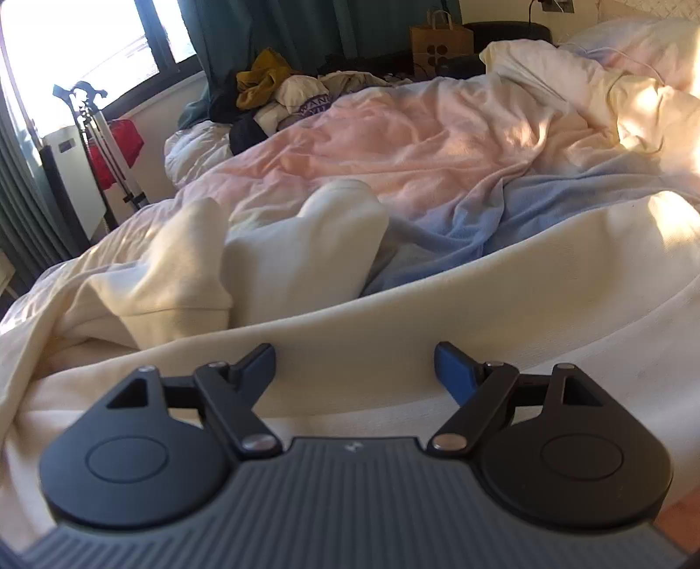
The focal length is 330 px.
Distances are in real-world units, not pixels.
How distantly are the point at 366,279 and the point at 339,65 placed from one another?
4.023 feet

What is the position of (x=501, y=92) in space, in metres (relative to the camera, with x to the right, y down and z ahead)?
(0.234, -0.295, 0.434)

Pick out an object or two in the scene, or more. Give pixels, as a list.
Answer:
- cream garment (503, 298)

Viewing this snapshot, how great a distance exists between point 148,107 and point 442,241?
5.129 ft

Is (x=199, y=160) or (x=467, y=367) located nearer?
(x=467, y=367)

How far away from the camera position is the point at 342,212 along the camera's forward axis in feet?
0.786

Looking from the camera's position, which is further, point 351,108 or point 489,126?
point 351,108

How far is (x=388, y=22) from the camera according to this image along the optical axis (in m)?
1.336

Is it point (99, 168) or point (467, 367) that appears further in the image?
point (99, 168)

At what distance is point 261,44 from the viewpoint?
1151mm

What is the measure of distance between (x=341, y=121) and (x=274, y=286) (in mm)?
347

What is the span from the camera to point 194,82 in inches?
46.88

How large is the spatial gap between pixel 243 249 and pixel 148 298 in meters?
0.079

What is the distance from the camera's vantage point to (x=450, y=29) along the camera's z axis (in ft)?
3.826

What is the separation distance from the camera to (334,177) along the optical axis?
1.270 ft

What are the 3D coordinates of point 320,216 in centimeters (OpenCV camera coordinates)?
(-2.7, -4.2, 23.8)

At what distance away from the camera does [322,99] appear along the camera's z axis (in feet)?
3.103

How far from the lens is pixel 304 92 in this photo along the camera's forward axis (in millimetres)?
927
